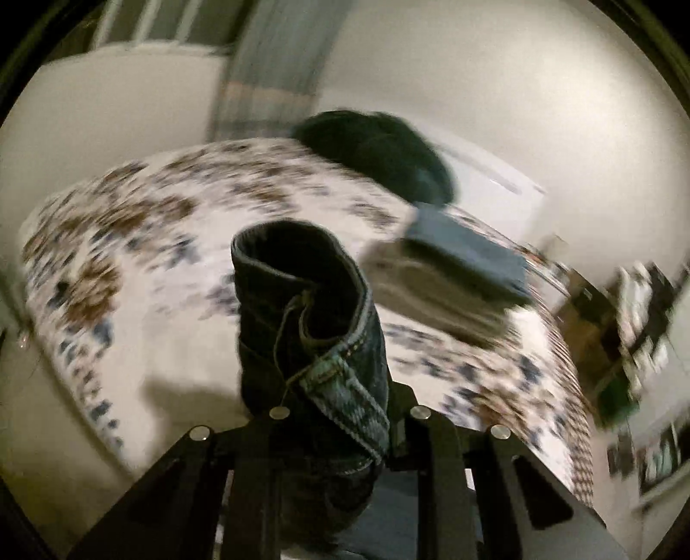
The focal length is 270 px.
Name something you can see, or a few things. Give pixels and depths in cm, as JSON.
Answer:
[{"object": "bed", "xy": [142, 259], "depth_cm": 37.2}, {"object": "dark garment", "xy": [380, 151], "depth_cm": 115.7}]

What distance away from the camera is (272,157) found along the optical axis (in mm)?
1016

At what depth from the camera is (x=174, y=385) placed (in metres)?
0.261

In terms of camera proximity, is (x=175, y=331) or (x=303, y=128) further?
(x=303, y=128)

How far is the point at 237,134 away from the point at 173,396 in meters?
1.564

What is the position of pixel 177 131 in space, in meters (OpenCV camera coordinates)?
(-0.898, -0.858, 1.006)

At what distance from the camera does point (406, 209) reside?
109.6 cm

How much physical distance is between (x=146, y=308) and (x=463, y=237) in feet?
1.976

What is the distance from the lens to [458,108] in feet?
4.463

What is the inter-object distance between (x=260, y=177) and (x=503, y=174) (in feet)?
5.160

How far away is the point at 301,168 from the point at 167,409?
1.020 meters

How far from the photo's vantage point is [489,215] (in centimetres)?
162.3

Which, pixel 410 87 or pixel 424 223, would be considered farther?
pixel 410 87

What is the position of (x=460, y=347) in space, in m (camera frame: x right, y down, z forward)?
(0.229, 0.111, 0.479)

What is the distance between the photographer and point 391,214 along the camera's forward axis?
955 mm

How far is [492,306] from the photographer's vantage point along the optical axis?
458 millimetres

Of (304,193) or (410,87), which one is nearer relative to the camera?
(304,193)

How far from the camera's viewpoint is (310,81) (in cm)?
147.9
